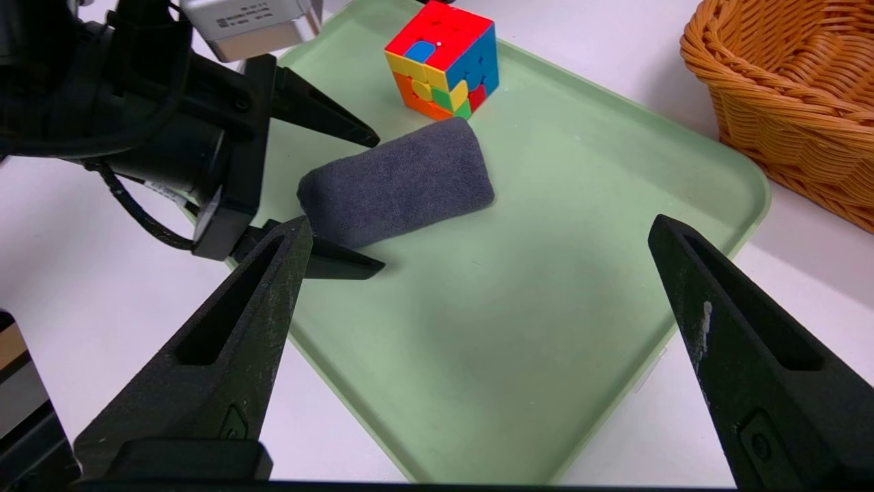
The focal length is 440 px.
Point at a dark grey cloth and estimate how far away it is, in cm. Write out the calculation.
Pixel: (390, 190)
Endpoints: (380, 145), (408, 231)
Span in the image = √((408 - 380)² + (231 - 145)²) = 90 px
Real span ≈ 5.6 cm
Depth = focal length · real span / span in the image = 440 · 5.6 / 90 = 27.4 cm
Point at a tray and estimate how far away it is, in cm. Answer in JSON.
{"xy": [483, 350], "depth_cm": 25.2}
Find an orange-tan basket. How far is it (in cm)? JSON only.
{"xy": [778, 53], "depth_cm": 28.8}
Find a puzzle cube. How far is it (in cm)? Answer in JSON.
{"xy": [441, 53], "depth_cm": 29.1}
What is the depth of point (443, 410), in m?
0.24
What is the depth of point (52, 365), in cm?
30.4
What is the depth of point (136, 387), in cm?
6.5
